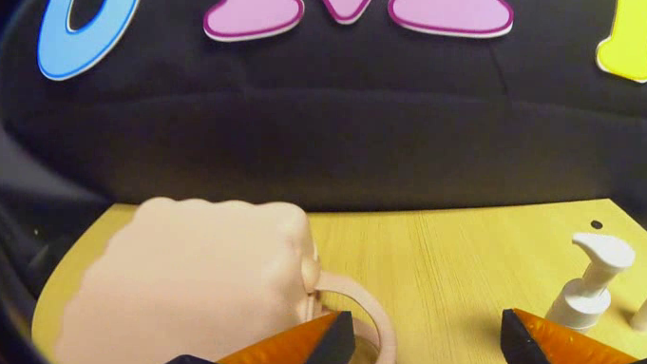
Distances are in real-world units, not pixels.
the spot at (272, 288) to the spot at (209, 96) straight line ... 29 cm
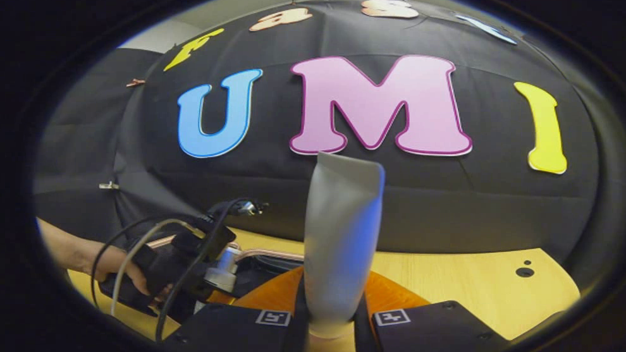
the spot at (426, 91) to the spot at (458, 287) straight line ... 45 cm
